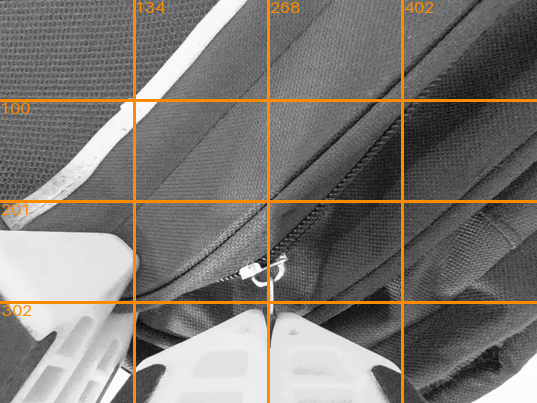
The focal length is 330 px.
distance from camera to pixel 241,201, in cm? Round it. 9 cm
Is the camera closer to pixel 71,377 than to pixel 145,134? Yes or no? yes
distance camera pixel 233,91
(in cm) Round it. 10 cm
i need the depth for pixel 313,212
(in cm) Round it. 9 cm
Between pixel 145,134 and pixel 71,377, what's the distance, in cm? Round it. 7 cm
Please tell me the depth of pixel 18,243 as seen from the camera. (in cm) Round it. 8 cm
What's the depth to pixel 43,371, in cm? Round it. 7 cm
